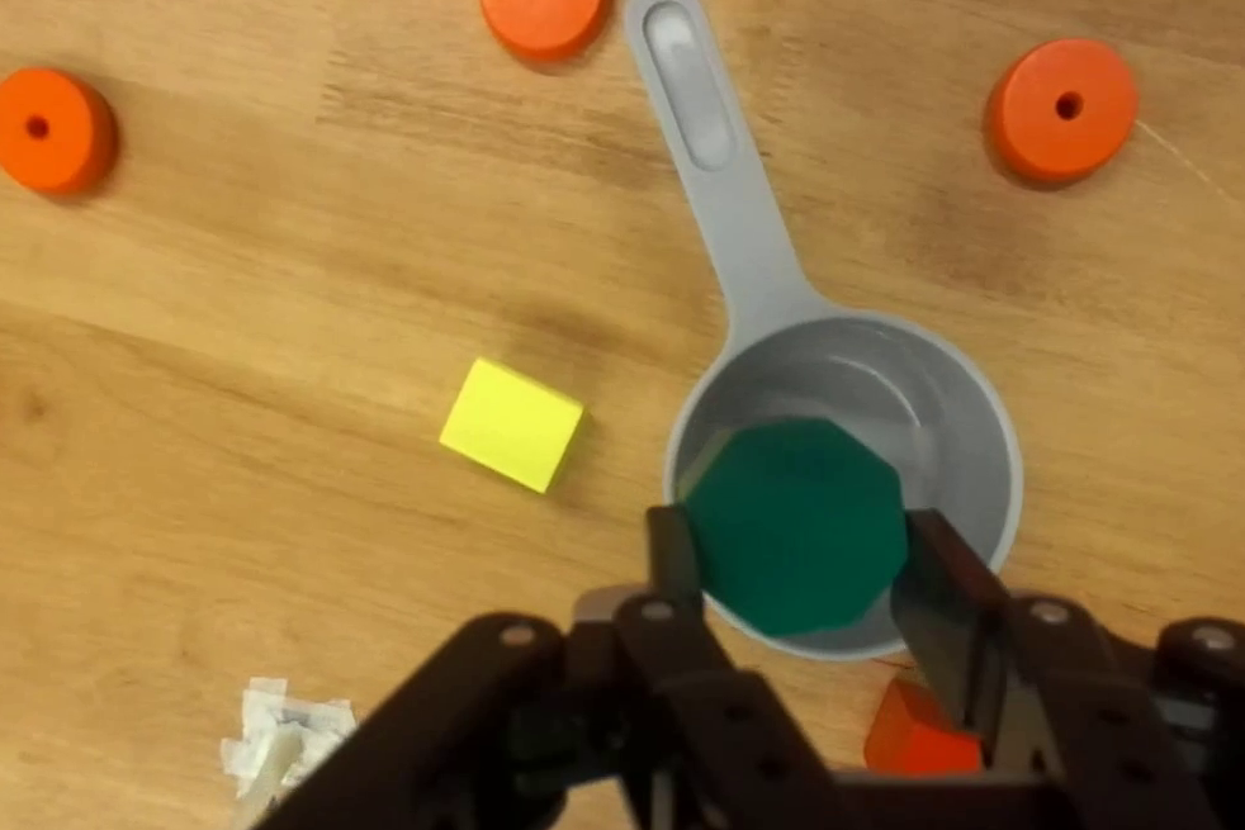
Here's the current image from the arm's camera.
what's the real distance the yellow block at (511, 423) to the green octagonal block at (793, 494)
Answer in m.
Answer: Approximately 0.120 meters.
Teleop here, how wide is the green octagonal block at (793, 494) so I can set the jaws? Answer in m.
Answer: It's about 0.037 meters across.
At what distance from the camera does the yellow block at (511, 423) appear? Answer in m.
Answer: That's 0.261 meters.
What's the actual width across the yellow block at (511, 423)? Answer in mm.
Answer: Around 35 millimeters, I'd say.
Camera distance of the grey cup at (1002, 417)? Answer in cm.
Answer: The grey cup at (1002, 417) sits about 21.5 centimeters away.
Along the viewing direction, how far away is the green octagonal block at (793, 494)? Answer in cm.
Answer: It's 15.8 centimeters away.
